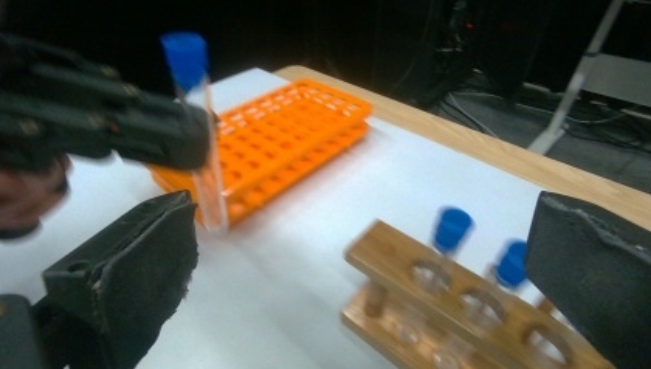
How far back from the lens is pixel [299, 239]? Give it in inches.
The depth is 12.4 in.
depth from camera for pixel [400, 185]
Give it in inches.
Depth: 14.6 in.
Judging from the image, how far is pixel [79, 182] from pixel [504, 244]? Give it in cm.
roughly 45.3 cm
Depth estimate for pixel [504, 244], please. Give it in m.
Depth: 0.307 m.
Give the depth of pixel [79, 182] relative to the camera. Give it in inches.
That's 14.9 in.
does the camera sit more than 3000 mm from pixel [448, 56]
No
